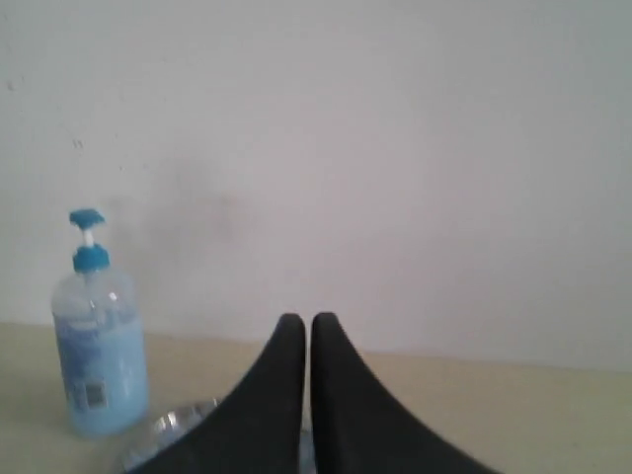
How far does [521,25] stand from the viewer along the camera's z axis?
22.35 inches

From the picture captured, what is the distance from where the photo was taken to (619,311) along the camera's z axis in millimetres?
647

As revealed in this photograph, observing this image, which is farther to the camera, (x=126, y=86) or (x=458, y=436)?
(x=126, y=86)

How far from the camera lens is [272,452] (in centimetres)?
6.2

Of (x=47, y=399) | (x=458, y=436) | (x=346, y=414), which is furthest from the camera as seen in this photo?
(x=47, y=399)

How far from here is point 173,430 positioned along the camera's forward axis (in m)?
0.569

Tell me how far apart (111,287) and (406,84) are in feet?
1.394

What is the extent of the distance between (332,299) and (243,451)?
0.674m

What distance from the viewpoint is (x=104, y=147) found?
0.727 meters

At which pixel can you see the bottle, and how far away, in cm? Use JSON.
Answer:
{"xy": [97, 356], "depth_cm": 53.3}

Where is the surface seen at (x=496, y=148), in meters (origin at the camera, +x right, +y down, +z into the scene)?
(0.228, -0.085, 0.614)

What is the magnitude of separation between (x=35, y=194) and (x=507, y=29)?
72.0 cm

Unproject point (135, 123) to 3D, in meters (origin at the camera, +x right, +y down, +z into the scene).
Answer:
(-0.257, -0.133, 0.704)

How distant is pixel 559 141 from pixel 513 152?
0.174 feet

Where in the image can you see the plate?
(169,434)

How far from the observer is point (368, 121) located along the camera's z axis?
0.635 metres

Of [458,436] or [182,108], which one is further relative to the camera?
[182,108]

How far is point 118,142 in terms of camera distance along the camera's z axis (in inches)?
28.32

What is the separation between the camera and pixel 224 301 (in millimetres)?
769
